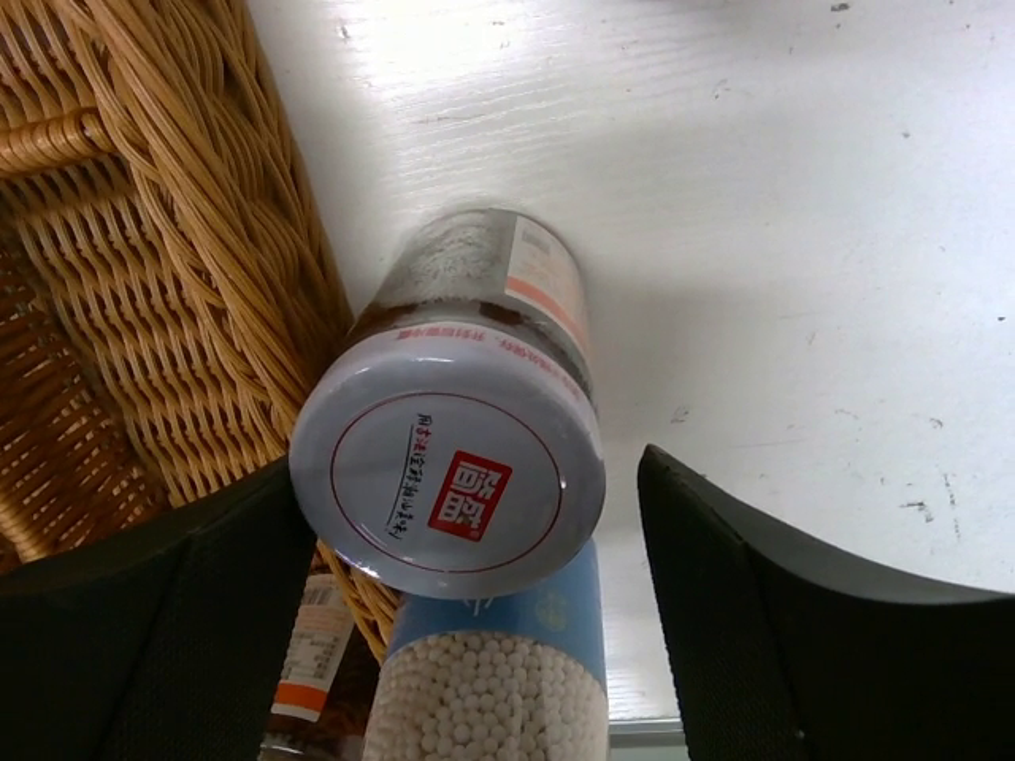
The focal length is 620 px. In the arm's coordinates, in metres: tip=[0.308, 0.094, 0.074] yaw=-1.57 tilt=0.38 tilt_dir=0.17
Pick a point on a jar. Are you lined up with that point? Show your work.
Jar: at (498, 677)
Spot straight below the gripper: (481, 458)
Gap right in the image: about 0.007 m
Gap up in the image: about -0.034 m
Image right, in the arm's axes = (cos(yaw), sin(yaw)) = (cos(-1.57), sin(-1.57)) = (0.001, -1.000)
Image up, in the arm's axes = (-sin(yaw), cos(yaw)) = (1.000, 0.001)
Move = gap right * image right + gap up * image up = 0.007 * (0.001, -1.000) + (-0.034) * (1.000, 0.001) = (-0.034, -0.007) m
New position = tip + move = (0.308, 0.094) + (-0.034, -0.007) = (0.274, 0.087) m
Length of the move = sqrt((-0.034)^2 + (-0.007)^2) = 0.035 m
Lined up (within 0.02 m)? 0.035 >= 0.02, so no
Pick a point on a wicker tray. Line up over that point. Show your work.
Wicker tray: at (175, 321)
Spot straight below the gripper: (481, 458)
Gap right in the image: about -0.108 m
Gap up in the image: about 0.007 m
Image right, in the arm's axes = (cos(yaw), sin(yaw)) = (cos(-1.57), sin(-1.57)) = (0.001, -1.000)
Image up, in the arm's axes = (-sin(yaw), cos(yaw)) = (1.000, 0.001)
Move = gap right * image right + gap up * image up = -0.108 * (0.001, -1.000) + 0.007 * (1.000, 0.001) = (0.007, 0.108) m
New position = tip + move = (0.308, 0.094) + (0.007, 0.108) = (0.315, 0.202) m
Length of the move = sqrt(0.007^2 + 0.108^2) = 0.108 m
Already lined up (within 0.02 m)? 0.108 >= 0.02, so no
